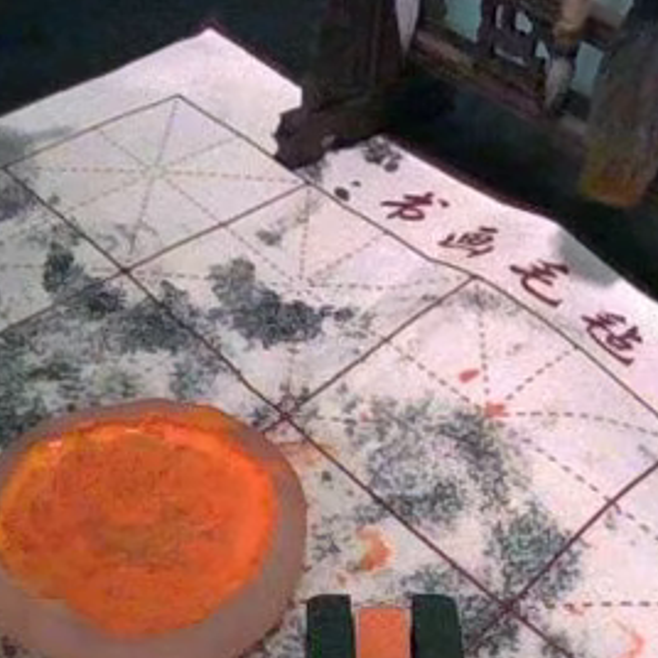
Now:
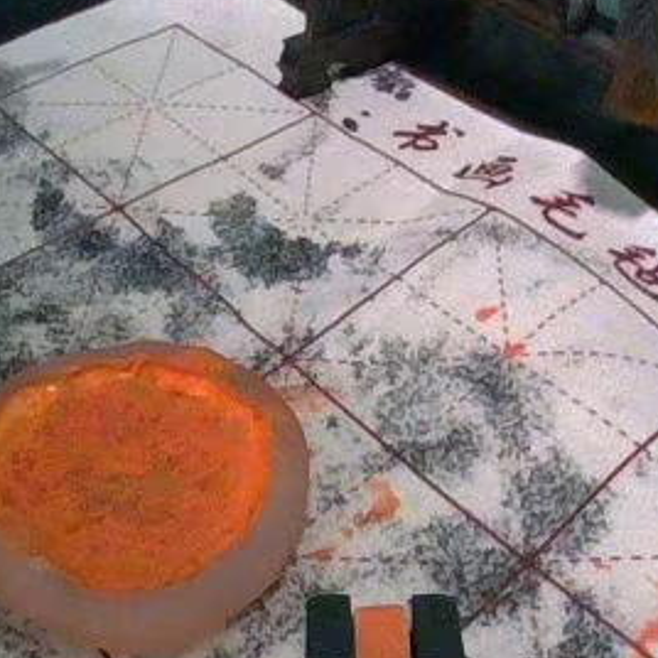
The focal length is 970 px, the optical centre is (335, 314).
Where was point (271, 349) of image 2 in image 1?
[269, 407]
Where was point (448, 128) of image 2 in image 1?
[433, 199]
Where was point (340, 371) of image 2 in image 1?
[333, 428]
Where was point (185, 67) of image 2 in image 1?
[186, 136]
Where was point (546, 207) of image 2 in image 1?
[524, 276]
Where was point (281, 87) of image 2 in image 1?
[277, 157]
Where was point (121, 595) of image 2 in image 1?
[135, 636]
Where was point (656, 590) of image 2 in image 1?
[624, 634]
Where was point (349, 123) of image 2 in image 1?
[341, 193]
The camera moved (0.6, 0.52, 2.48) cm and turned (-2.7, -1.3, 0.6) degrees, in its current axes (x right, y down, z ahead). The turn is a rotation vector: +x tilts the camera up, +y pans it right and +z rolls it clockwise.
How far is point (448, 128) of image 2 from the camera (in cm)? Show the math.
Match in image 1: (433, 199)
Lens distortion: small
With the camera's turn undone = (433, 199) rotated by (2.7, 1.3, -0.6) degrees = (455, 151)
Parallax in y = 151 - 128 = 23 px
Pixels from centre = 151 - 314 = -163 px
Depth = (focal length · move down - pixels from centre · move ahead) / parallax = (970 · 0.52 - (-163) · 2.48) / 23 = (504.4 - (-404.24)) / 23 = 908.64 / 23 = 39.5 cm
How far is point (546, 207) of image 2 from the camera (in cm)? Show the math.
Match in image 1: (524, 276)
Lens distortion: small
With the camera's turn undone = (524, 276) rotated by (2.7, 1.3, -0.6) degrees = (547, 228)
Parallax in y = 228 - 207 = 21 px
Pixels from centre = 228 - 314 = -86 px
Depth = (focal length · move down - pixels from centre · move ahead) / parallax = (970 · 0.52 - (-86) · 2.48) / 21 = (504.4 - (-213.28)) / 21 = 717.68 / 21 = 34.2 cm
